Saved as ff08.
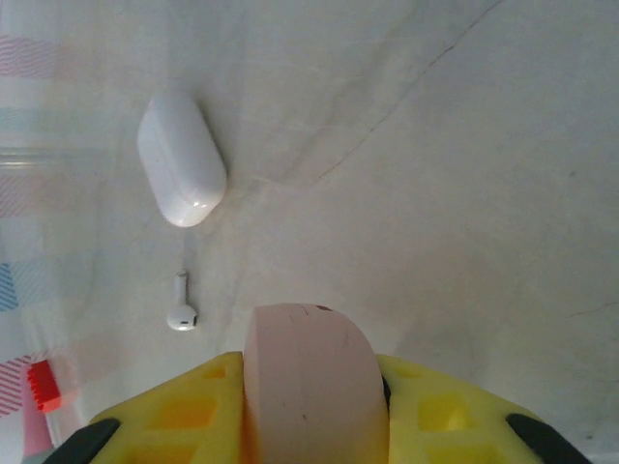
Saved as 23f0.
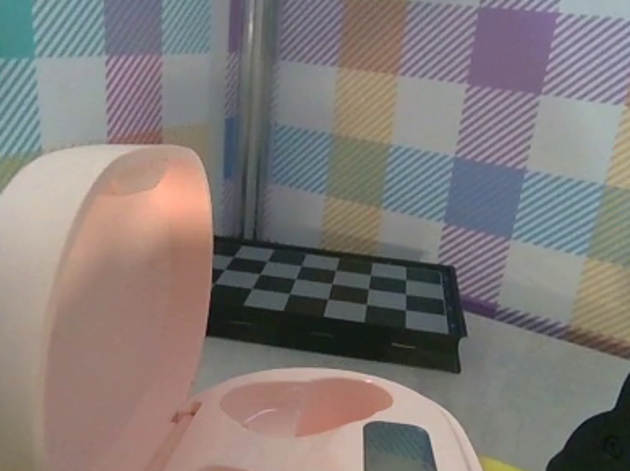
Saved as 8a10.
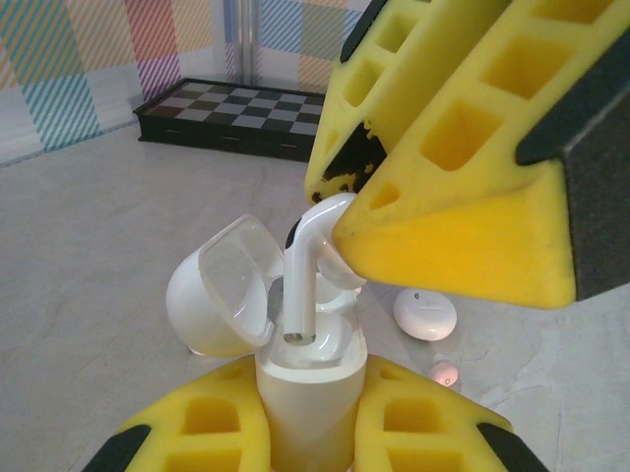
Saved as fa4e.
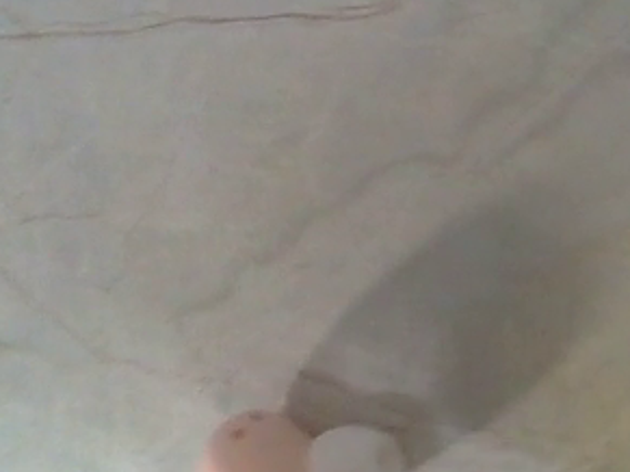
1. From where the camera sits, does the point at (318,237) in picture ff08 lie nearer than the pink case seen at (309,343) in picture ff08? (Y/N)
N
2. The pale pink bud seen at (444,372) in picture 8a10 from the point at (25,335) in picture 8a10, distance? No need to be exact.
299 mm or so.
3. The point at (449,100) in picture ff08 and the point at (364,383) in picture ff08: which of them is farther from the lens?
The point at (449,100) in picture ff08 is deeper.
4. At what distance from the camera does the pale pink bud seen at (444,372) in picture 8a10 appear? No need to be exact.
I'd say 264 mm.
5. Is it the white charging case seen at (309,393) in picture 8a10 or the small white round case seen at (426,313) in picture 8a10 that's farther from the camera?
My answer is the small white round case.
